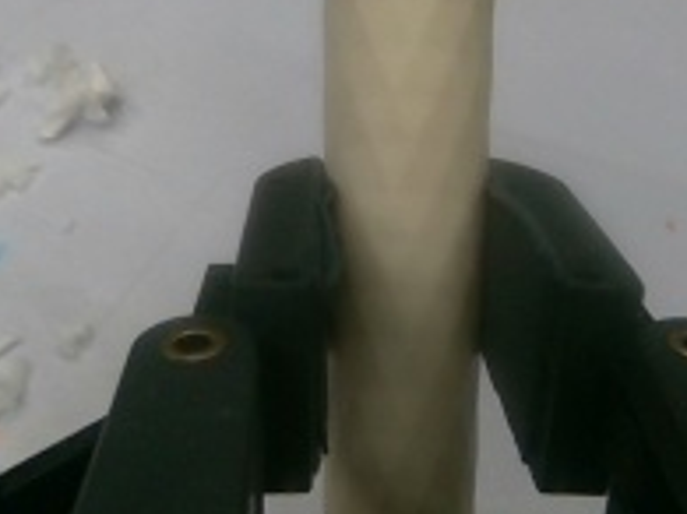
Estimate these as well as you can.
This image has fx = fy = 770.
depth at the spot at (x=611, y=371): 7.7 cm
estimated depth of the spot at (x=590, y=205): 23.9 cm
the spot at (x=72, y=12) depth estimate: 30.7 cm
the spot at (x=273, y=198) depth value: 9.4 cm
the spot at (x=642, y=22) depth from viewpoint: 29.3 cm
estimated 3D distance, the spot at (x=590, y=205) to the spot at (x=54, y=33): 21.4 cm
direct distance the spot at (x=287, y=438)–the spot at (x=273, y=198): 2.9 cm
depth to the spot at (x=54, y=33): 29.8 cm
